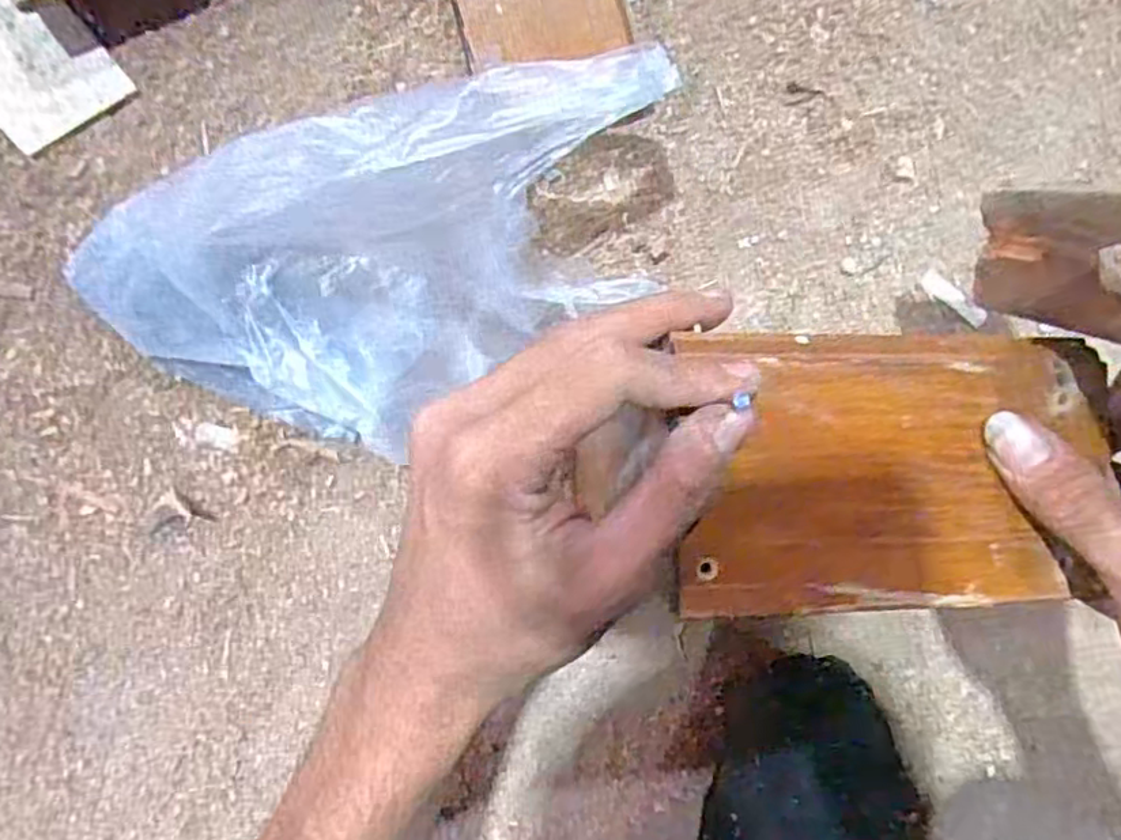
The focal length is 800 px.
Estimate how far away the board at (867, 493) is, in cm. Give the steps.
Edge pixels: (679, 585), (1102, 585)
True size ~ 13.3 cm
Size in pixels = 1102 - 679 = 423 px
Depth = focal length * true size / size in pixels = 800 * 13.3 / 423 = 25.2 cm
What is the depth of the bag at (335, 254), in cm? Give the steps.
Edge pixels: (68, 258), (678, 85)
True size ~ 26.4 cm
Size in pixels = sqrt((678 - 68)**2 + (258 - 85)**2) = 634 px
Depth = focal length * true size / size in pixels = 800 * 26.4 / 634 = 33.3 cm
